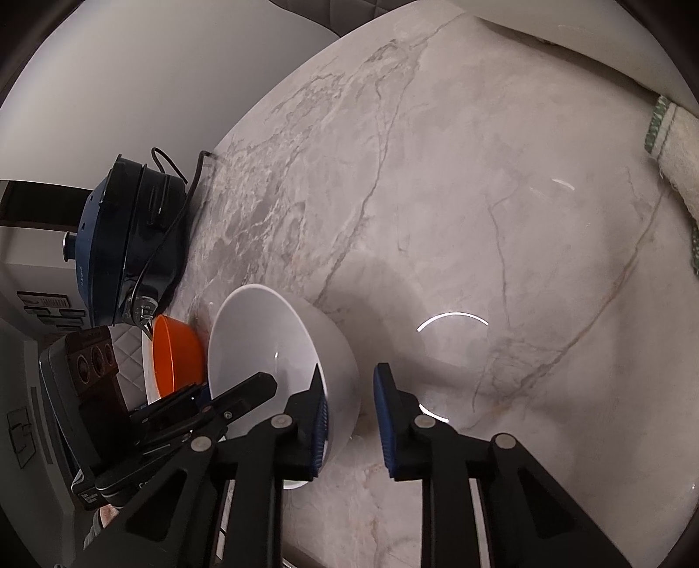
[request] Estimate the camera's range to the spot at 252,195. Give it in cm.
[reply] Looks like 24 centimetres.
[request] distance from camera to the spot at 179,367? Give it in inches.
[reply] Its depth is about 9 inches.
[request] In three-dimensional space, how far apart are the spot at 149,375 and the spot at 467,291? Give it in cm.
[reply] Roughly 73 centimetres in a straight line.
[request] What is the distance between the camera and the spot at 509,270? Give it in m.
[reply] Close to 0.11 metres.
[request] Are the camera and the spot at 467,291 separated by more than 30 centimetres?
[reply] no
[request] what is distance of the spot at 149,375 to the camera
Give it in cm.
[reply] About 52 centimetres.
